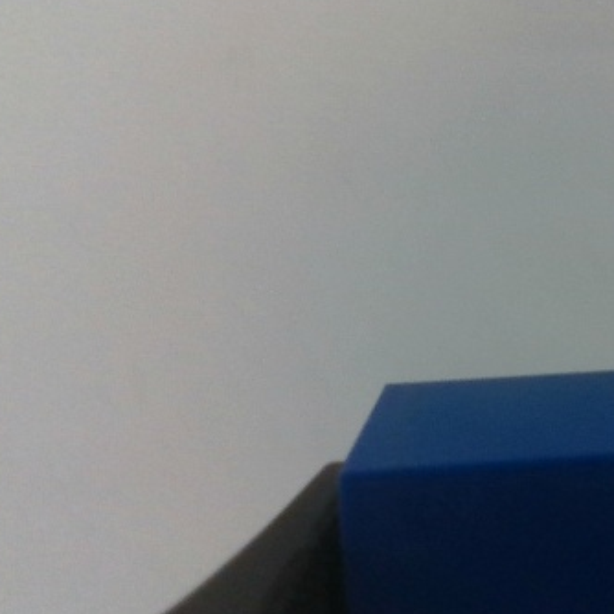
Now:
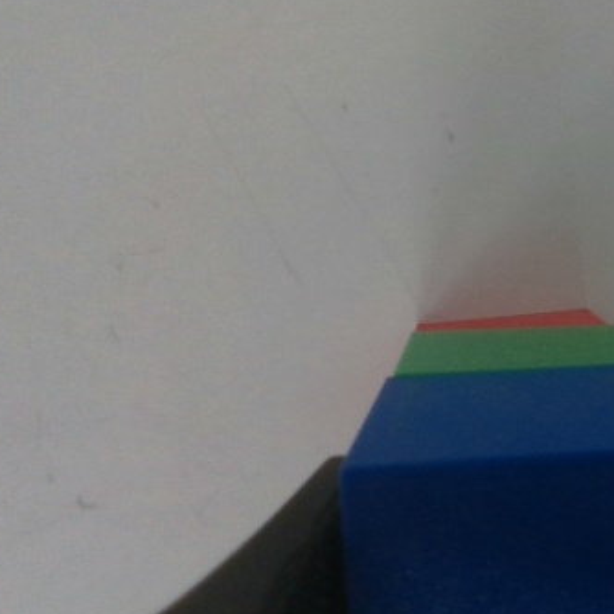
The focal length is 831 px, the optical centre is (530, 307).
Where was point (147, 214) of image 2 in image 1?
hidden
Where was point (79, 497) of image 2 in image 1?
hidden
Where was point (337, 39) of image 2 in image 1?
out of view
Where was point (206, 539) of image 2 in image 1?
out of view
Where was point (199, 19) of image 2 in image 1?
[612, 293]
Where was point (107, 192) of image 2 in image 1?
hidden
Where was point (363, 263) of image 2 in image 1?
out of view
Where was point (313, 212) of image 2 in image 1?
out of view
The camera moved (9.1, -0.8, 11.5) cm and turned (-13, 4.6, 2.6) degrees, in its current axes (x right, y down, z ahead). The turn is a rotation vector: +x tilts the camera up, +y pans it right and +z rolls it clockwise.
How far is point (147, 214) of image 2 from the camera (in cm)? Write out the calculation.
Same point in image 1: hidden, so can't triangulate
Estimated depth ~ 22.4 cm
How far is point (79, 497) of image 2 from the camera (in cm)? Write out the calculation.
Same point in image 1: hidden, so can't triangulate
Estimated depth ~ 23.2 cm
